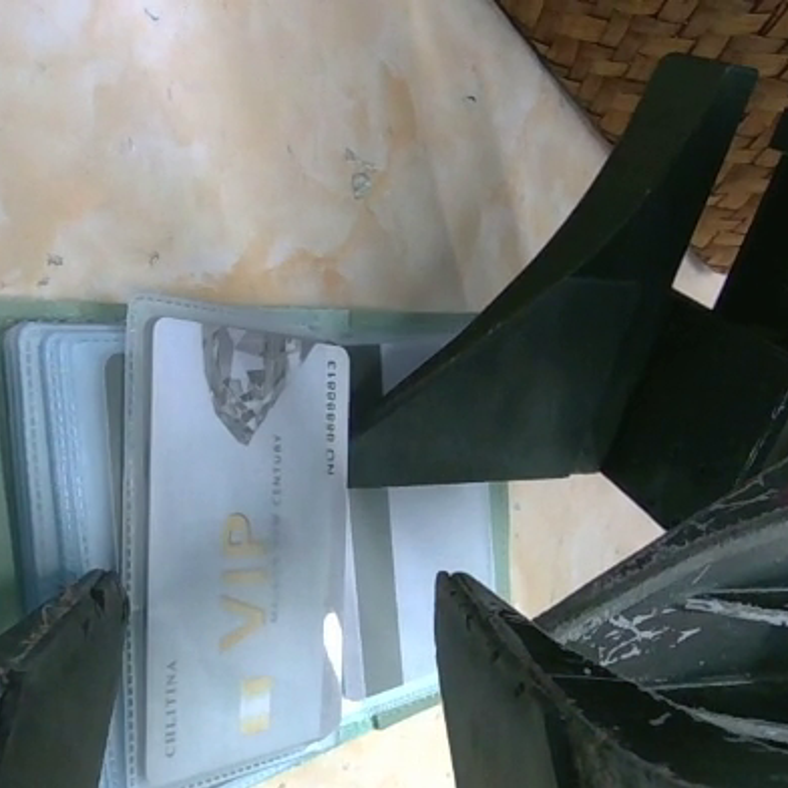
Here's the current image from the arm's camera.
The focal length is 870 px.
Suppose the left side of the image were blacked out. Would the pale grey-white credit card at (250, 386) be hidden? yes
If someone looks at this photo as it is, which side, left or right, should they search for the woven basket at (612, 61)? right
